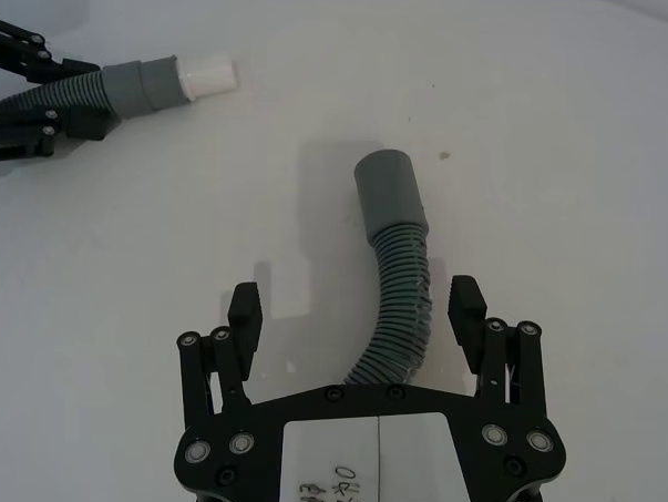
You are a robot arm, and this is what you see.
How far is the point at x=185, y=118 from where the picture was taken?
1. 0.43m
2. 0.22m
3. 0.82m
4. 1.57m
2
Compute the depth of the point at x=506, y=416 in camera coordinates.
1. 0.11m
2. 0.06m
1
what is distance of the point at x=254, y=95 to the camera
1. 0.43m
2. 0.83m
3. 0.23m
3
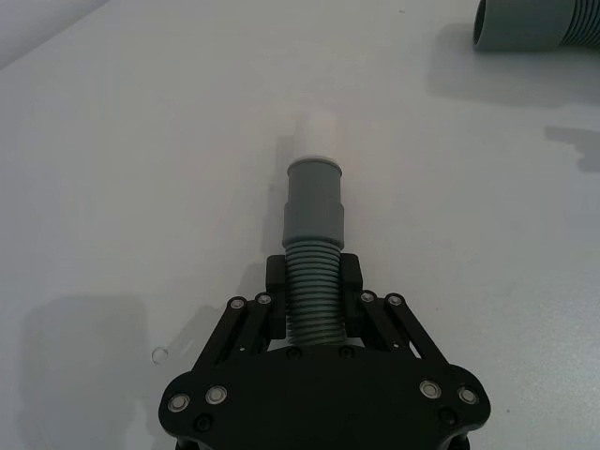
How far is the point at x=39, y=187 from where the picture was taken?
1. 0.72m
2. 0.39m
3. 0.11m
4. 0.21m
4
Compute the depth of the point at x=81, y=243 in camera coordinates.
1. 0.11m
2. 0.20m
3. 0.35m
2
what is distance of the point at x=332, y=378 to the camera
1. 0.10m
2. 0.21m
1
